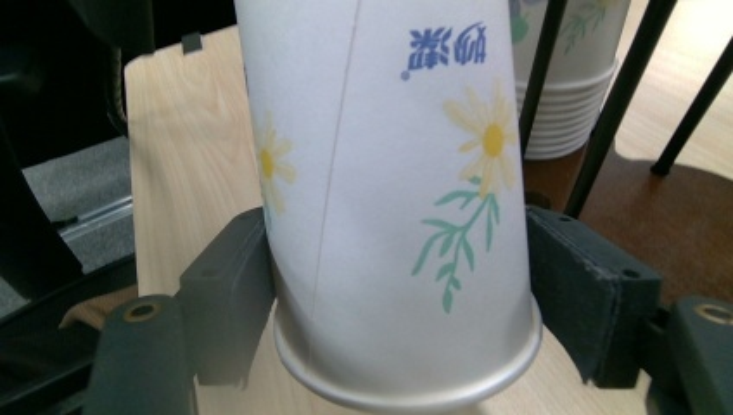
Q1. How far does the cup @ <389, 189> lie from the point of view of this shot? I need it in centimeters. A rough figure will do. Spell it out.
A1. Five centimetres.

Q2. Could you estimate how far the point at <547, 389> is from the camera? I need it in centimeters. A rough figure will do. Spell it out.
A2. Fourteen centimetres.

Q3. What's the camera's distance to the point at <109, 260>? I need it in centimeters. A rough figure will do. Spell it out.
A3. One hundred eleven centimetres.

Q4. distance camera the point at <299, 230>
I need it in centimeters. A rough figure will do. Spell it out.
A4. Six centimetres.

Q5. How much is the distance from the point at <657, 168> to the cup @ <389, 189>? I need it in centimeters. A rough figure will do. Spell it out.
A5. Twenty centimetres.

Q6. From the camera's point of view, is the point at <600, 327> or the point at <203, 95> farther away?
A6. The point at <203, 95>.

